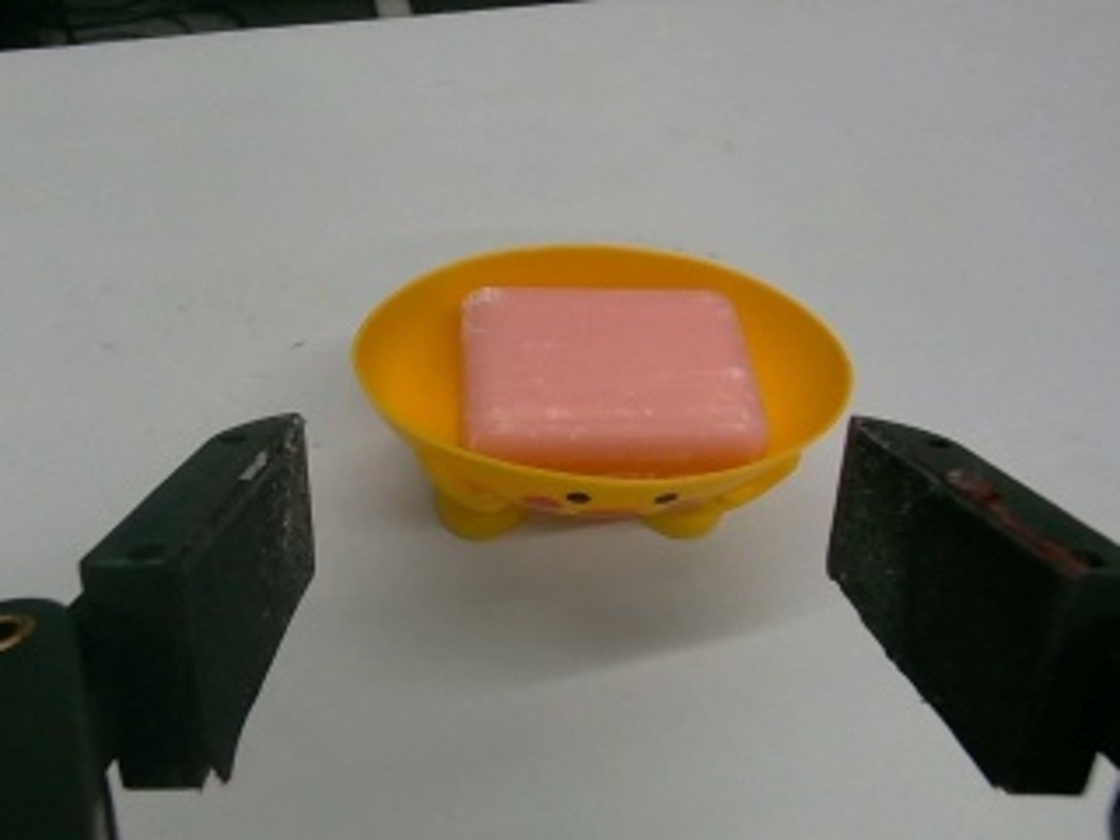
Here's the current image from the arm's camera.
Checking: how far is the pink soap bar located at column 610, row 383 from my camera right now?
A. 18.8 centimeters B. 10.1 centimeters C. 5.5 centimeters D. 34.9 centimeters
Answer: A
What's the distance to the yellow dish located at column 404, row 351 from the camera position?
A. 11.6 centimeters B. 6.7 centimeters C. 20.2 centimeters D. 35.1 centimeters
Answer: C
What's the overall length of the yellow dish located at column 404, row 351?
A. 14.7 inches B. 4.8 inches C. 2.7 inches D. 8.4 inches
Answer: B
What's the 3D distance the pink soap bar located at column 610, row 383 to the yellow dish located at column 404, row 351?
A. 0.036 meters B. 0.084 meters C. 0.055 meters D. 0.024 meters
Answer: C
